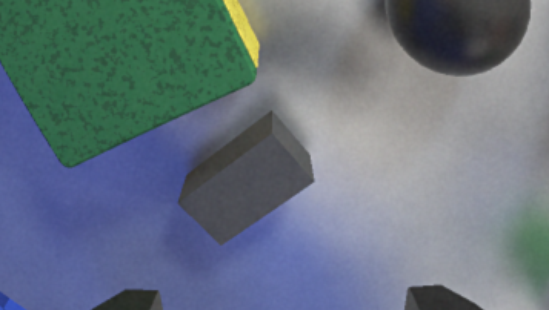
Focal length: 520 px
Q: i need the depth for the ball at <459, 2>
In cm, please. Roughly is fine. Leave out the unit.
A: 12
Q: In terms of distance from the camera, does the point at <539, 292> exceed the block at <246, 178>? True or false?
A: True.
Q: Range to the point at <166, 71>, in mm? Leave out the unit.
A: 131
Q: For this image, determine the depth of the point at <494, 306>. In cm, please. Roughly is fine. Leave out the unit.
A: 22
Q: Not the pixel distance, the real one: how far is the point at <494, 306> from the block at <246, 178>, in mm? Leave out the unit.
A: 136
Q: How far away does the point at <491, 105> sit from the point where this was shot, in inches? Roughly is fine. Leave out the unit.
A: 7
